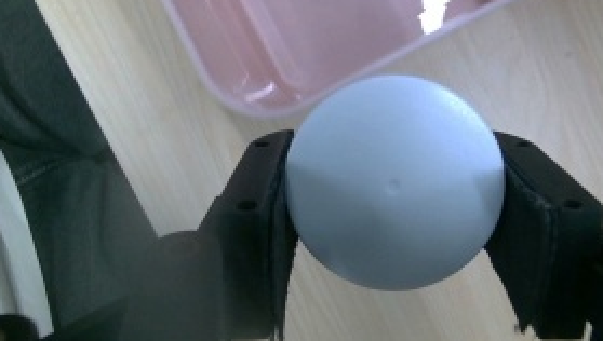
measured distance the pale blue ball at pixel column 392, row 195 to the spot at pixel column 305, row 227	1.7 cm
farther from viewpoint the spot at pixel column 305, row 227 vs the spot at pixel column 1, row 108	the spot at pixel column 1, row 108
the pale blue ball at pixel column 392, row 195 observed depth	8.3 cm
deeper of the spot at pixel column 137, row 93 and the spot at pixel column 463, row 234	the spot at pixel column 137, row 93
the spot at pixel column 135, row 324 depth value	5.8 cm
